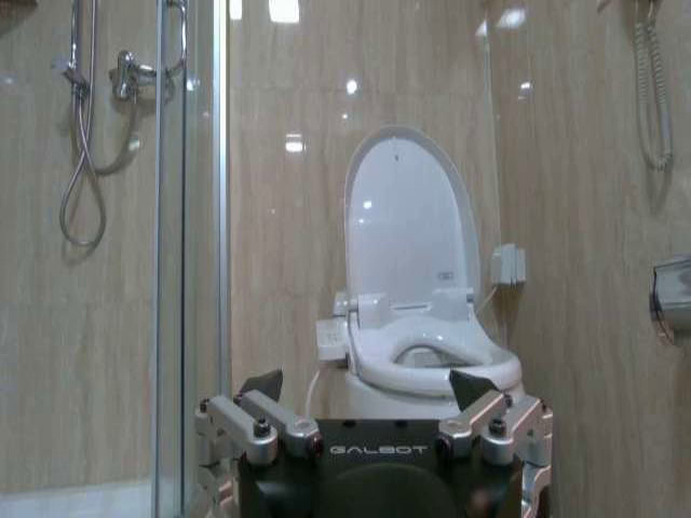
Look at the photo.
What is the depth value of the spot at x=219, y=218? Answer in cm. 123.7
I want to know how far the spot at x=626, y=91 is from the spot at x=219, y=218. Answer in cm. 121.1
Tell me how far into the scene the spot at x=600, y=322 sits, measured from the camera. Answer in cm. 93.6
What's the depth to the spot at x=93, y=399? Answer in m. 1.146
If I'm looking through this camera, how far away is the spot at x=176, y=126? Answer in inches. 35.4
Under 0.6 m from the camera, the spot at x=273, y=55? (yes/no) no
